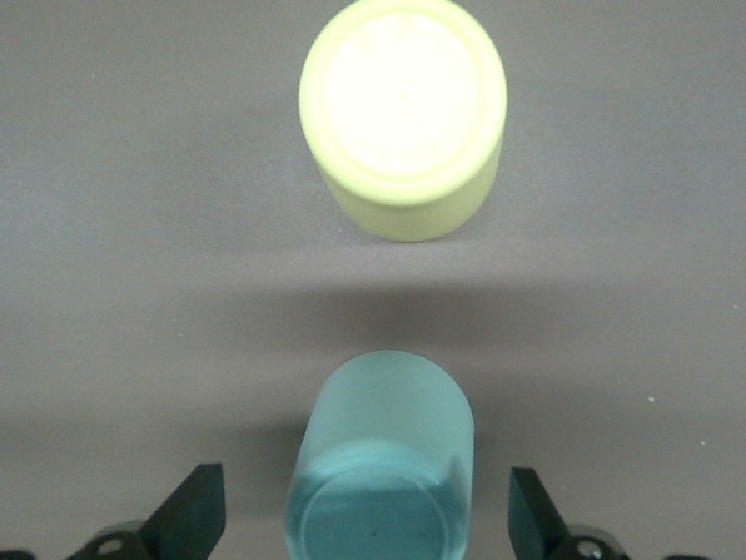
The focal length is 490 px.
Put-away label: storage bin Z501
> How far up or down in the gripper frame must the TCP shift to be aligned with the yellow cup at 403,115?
About 11.2cm up.
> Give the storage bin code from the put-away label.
Z501
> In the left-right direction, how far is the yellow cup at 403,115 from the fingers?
I'd say 1.1cm right.
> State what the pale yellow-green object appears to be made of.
It appears to be made of smooth plastic.
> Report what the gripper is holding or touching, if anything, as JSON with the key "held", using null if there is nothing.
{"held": null}
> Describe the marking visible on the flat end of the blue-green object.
It has a circular ring just inside its edge.
